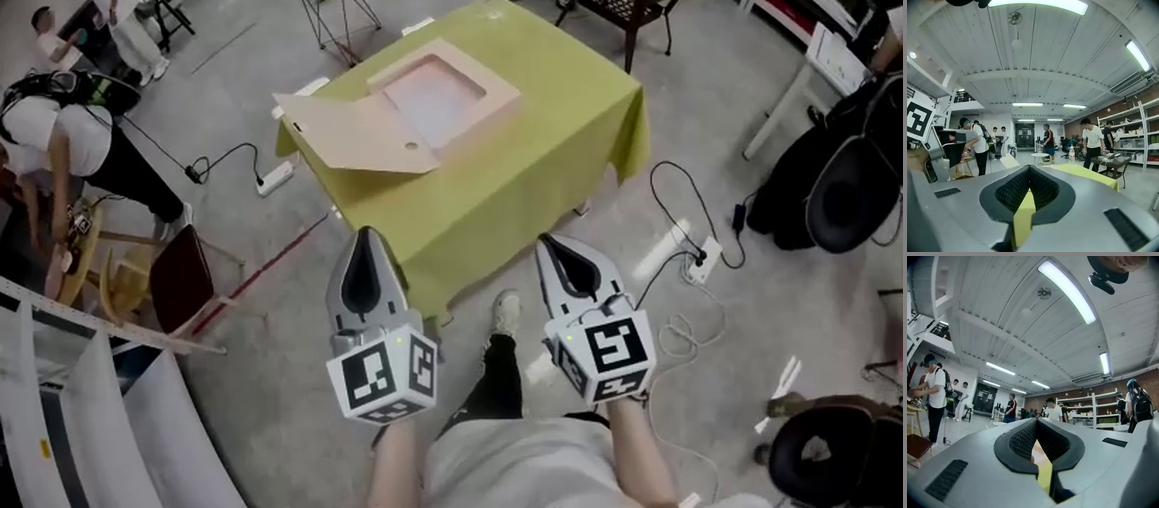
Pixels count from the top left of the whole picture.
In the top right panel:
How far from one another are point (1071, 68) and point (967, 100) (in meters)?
5.565

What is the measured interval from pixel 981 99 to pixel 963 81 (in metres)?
1.249

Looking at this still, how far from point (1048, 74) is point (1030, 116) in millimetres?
3750

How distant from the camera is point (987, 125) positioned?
4589 mm

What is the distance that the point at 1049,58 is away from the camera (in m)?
1.523

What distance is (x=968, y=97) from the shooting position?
3.953 metres

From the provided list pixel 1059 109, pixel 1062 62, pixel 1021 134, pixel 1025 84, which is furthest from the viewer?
pixel 1021 134

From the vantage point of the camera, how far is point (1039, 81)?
2.362 metres

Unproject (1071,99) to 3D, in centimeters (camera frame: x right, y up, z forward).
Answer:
(181.0, 124.5, 342.8)

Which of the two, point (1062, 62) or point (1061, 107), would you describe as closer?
point (1062, 62)

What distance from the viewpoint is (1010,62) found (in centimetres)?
159.4

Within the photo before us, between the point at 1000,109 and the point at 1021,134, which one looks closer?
the point at 1000,109

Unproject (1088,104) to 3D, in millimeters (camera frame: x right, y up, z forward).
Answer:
(3085, 1179, 3806)

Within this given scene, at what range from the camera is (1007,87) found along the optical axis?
259.2cm

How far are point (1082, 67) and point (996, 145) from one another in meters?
4.879

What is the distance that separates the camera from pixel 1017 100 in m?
3.521

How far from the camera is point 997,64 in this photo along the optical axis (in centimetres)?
161.2
